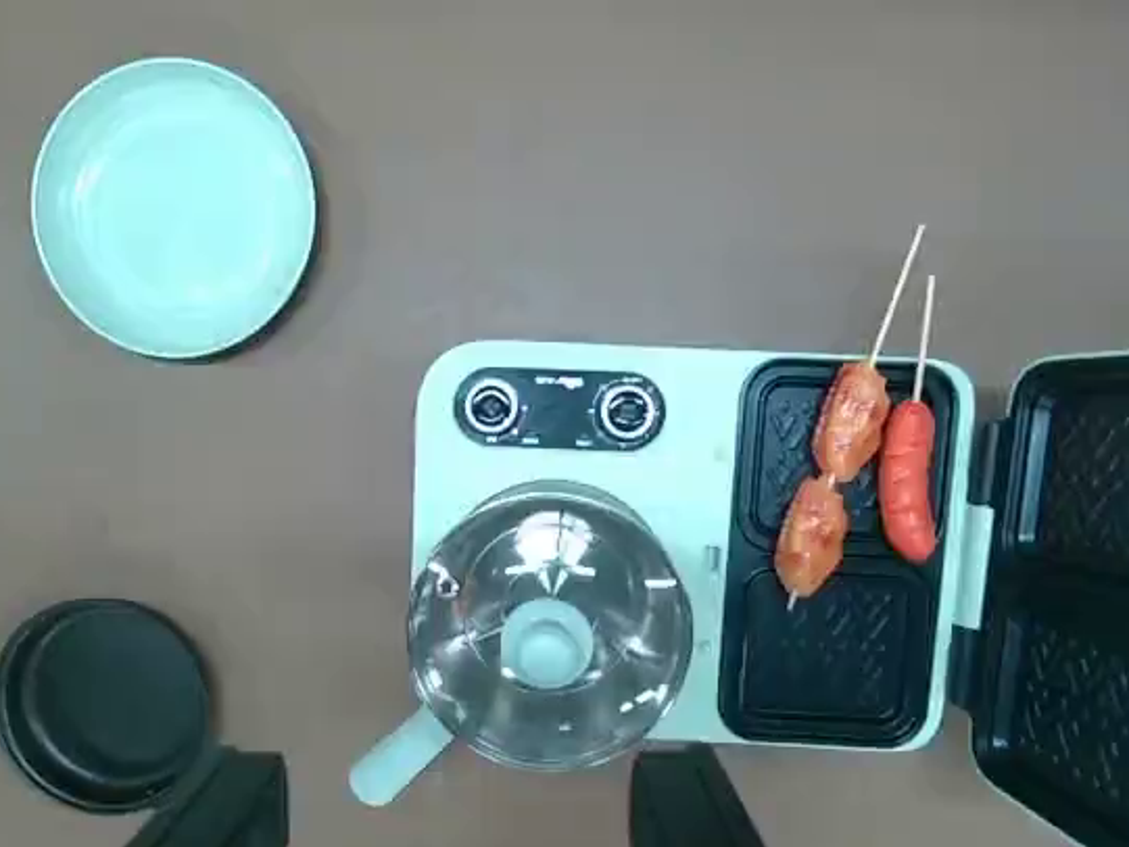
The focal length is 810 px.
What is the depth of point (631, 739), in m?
0.444
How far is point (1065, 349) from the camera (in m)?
0.549
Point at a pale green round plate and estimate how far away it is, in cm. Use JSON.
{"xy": [172, 186], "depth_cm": 56.3}
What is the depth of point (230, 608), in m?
0.600
